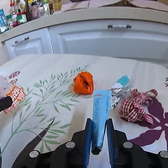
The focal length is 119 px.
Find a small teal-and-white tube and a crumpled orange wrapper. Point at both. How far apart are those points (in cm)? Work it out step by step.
Small teal-and-white tube: at (121, 82), depth: about 25.0 cm
Crumpled orange wrapper: at (83, 83), depth: about 22.9 cm
Gap in the image plane: about 7.7 cm
Depth gap = 25.0 - 22.9 = 2.1 cm
Distance = sqrt(gap in the image plane^2 + depth gap^2) = sqrt(7.7^2 + 2.1^2) = 8.0 cm
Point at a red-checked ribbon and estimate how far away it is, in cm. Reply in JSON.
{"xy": [136, 108], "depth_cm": 16.6}
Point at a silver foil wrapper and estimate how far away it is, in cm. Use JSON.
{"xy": [117, 94], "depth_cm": 21.3}
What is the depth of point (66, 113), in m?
0.205
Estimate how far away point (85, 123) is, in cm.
18.7
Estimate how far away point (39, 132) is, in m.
0.174
